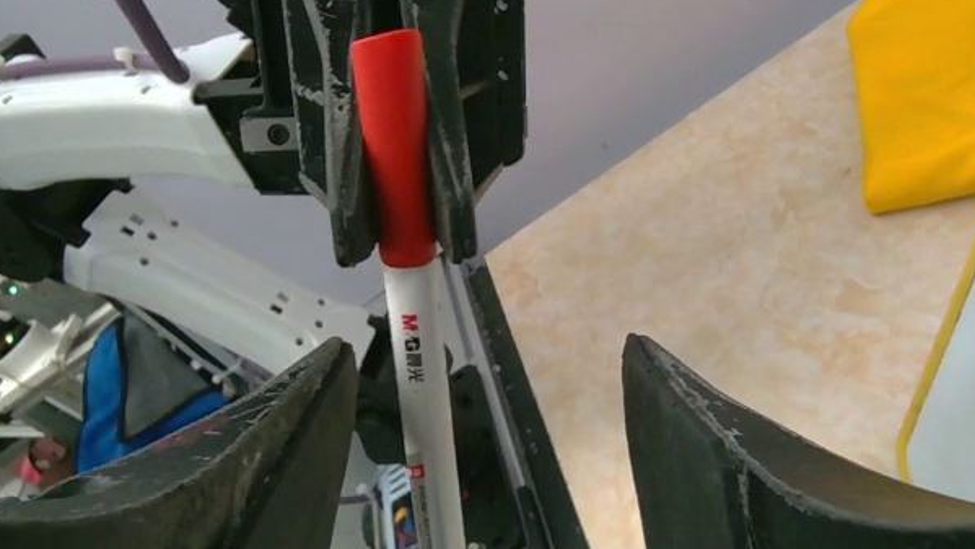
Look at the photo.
**Question:** How long does the red cap @ (x=386, y=54) measure from end to end, in inches? Tell me briefly.
**Answer:** Estimated 1.6 inches.

**Question:** What is the distance between the camera and the red cap @ (x=386, y=54), in inches? Tell me briefly.
**Answer:** The depth is 4.6 inches.

**Question:** The red cap @ (x=386, y=54) — how wide is it in reality, in inches? Tell me briefly.
**Answer:** 0.4 inches or so.

